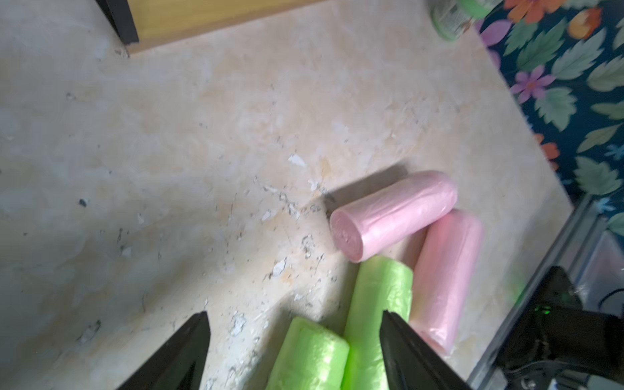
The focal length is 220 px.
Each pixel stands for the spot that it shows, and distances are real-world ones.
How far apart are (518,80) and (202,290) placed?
0.663m

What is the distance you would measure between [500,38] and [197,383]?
684 millimetres

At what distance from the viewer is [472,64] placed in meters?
0.410

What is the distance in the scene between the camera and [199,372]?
8.2 cm

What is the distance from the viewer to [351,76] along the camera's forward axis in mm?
288

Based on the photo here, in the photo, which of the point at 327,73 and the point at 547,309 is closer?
the point at 327,73

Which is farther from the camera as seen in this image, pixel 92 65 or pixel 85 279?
pixel 92 65

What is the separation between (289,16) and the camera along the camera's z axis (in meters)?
0.269

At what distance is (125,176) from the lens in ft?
0.559

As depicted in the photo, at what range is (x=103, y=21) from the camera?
18.7cm

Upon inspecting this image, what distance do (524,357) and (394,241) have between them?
227 mm

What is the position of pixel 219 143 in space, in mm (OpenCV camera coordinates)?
(-87, -44, 205)

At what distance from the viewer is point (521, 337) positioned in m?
0.296

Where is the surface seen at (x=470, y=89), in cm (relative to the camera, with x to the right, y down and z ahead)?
(26.0, -16.3, 38.8)

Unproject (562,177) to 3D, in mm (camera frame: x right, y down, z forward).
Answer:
(466, -30, 449)

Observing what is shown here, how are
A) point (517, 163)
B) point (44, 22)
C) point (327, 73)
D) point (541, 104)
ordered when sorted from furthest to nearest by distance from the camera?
1. point (541, 104)
2. point (517, 163)
3. point (327, 73)
4. point (44, 22)

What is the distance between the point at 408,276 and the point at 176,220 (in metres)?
0.205

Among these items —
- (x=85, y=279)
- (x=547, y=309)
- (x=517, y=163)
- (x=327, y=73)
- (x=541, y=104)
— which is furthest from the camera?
(x=541, y=104)

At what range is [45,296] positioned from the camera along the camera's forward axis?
138mm

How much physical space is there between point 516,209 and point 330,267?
1.096ft

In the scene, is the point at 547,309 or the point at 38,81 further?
the point at 547,309

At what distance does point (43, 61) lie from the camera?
165 mm

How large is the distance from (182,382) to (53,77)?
23.6cm
